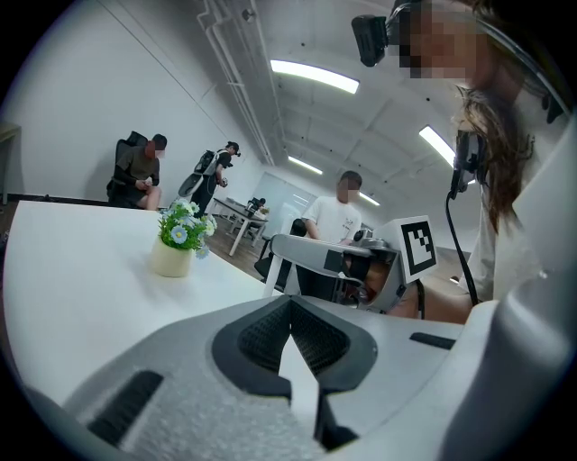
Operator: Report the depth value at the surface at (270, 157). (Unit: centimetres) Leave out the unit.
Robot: 453.1
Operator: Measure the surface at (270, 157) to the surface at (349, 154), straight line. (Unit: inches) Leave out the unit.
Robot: 104.9
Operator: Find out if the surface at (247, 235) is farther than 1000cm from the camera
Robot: No
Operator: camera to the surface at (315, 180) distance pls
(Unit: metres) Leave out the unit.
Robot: 5.110
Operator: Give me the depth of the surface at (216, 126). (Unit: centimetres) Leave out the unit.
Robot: 237.5
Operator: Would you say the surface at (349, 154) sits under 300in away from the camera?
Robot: Yes
